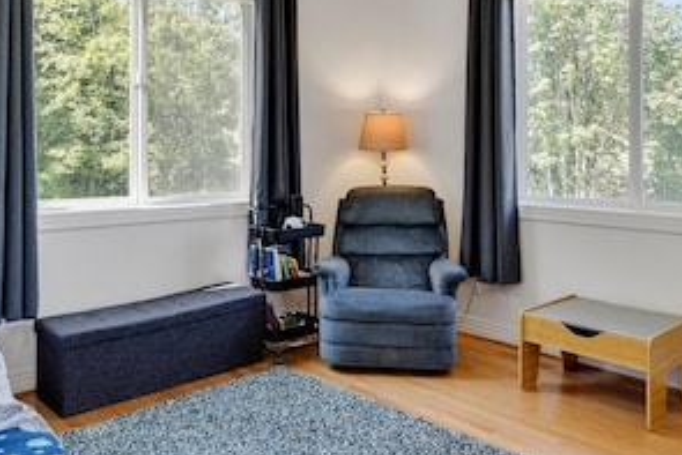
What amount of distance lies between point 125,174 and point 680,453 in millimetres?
2911

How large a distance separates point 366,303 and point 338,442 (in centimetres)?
90

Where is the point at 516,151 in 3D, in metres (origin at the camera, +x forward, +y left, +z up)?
(3.78, -1.07, 0.48)

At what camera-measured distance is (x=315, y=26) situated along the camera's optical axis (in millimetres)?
4077

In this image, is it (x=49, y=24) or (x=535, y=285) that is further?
(x=535, y=285)

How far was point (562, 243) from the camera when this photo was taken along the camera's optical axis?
3.62m

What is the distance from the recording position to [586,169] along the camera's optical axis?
11.7 ft

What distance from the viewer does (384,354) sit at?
342 centimetres

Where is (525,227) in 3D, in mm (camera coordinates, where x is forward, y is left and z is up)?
(3764, -1099, 21)

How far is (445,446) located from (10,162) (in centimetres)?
221

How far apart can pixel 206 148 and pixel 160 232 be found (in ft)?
1.94

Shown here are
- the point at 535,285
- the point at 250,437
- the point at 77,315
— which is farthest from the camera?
the point at 535,285

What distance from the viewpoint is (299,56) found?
3.99 meters

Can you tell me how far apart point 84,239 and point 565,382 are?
2.57 metres

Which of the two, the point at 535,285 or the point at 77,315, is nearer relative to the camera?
the point at 77,315

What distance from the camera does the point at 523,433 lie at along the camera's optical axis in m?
2.77

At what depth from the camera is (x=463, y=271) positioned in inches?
138

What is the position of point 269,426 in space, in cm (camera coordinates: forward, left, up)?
(280, 31, -82)

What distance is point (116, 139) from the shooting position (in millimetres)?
3374

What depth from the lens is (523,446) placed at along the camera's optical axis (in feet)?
8.70

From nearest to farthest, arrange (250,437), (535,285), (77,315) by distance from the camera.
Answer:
(250,437), (77,315), (535,285)

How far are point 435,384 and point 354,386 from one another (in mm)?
413
